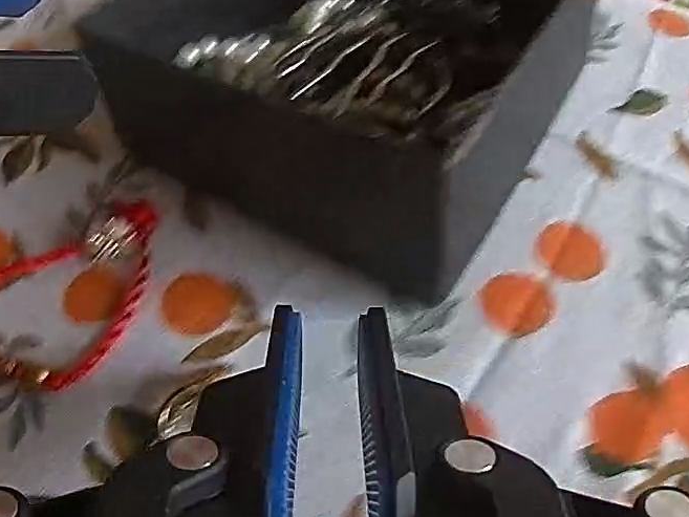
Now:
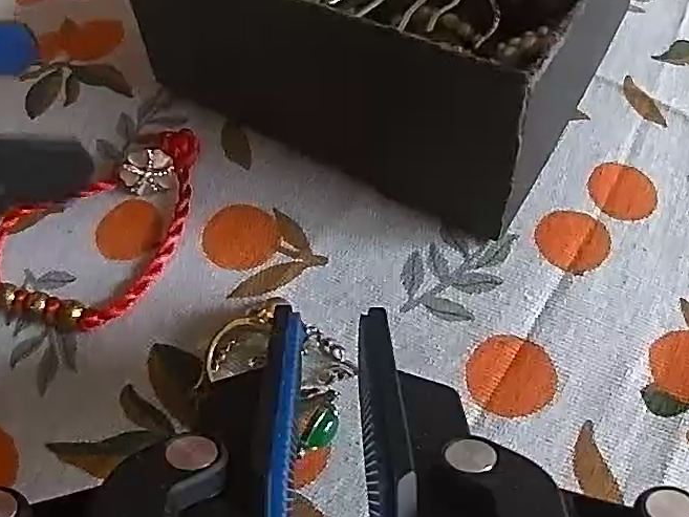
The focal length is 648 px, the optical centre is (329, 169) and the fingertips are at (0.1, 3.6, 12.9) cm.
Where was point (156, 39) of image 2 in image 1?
[119, 108]
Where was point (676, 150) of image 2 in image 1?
[630, 205]
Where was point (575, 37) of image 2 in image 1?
[513, 100]
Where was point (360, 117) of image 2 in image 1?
[302, 192]
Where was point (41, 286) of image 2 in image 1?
[12, 350]
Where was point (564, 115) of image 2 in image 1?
[513, 176]
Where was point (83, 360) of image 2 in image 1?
[49, 419]
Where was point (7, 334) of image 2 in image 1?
out of view
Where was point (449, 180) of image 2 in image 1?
[393, 246]
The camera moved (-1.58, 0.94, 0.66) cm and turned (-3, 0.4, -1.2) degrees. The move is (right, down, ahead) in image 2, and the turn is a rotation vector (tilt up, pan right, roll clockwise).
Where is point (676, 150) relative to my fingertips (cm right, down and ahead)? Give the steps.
Same point in image 1: (630, 205)
Lens distortion: too large to triangulate
Depth by eye: about 18.0 cm
Right of the camera: about 10.8 cm
Down from the camera: about -0.6 cm
From the fingertips = (right, down, depth) - fingertips = (10.8, -0.6, 18.0) - (0.1, 3.6, 12.9) = (10.7, -4.2, 5.1) cm
Between the fingers? no
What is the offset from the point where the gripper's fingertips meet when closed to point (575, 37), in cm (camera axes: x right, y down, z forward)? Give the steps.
Same point in image 1: (513, 100)
Lens distortion: too large to triangulate
Depth by eye: about 14.3 cm
Right of the camera: about 5.8 cm
Down from the camera: about -3.1 cm
From the fingertips = (right, down, depth) - fingertips = (5.8, -3.1, 14.3) - (0.1, 3.6, 12.9) = (5.7, -6.7, 1.4) cm
Between the fingers? no
